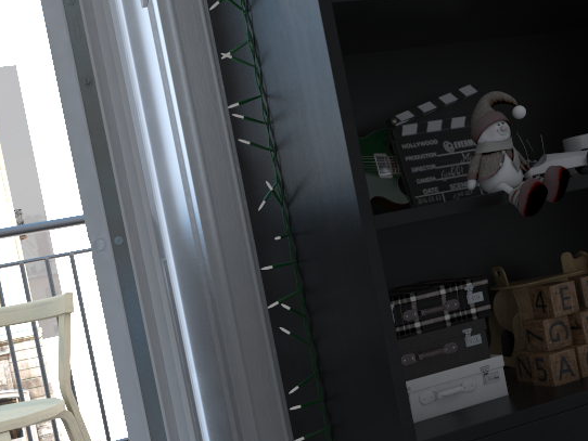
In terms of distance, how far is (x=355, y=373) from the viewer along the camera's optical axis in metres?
1.34

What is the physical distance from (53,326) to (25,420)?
42779mm

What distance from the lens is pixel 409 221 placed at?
1.29 m

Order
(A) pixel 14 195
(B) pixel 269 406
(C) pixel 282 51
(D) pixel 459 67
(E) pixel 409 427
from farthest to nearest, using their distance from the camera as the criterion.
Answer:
1. (A) pixel 14 195
2. (D) pixel 459 67
3. (B) pixel 269 406
4. (C) pixel 282 51
5. (E) pixel 409 427

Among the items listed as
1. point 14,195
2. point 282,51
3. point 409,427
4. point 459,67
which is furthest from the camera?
point 14,195

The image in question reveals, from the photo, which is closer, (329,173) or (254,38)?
(329,173)

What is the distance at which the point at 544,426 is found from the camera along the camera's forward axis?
1.35m

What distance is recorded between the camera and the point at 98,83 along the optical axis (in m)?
1.08

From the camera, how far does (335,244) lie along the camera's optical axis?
1326mm

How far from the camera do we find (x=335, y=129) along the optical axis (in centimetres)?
128

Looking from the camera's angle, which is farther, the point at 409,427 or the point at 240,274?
the point at 240,274

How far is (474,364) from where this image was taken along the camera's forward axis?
1.44 meters

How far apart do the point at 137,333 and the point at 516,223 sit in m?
0.93

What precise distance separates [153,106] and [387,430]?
0.69 meters

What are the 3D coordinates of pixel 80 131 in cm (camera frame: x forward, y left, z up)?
(110, 24, 10)

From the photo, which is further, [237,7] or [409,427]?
[237,7]

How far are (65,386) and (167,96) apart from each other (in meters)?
1.26

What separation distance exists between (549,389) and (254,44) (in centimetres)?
68

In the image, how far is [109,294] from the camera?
3.58 feet

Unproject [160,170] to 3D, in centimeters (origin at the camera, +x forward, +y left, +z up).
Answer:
(165, 23, 9)

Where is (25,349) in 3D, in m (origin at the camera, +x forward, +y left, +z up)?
(23.10, 6.57, -3.15)

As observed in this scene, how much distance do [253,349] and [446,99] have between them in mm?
539

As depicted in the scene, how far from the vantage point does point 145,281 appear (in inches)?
42.7
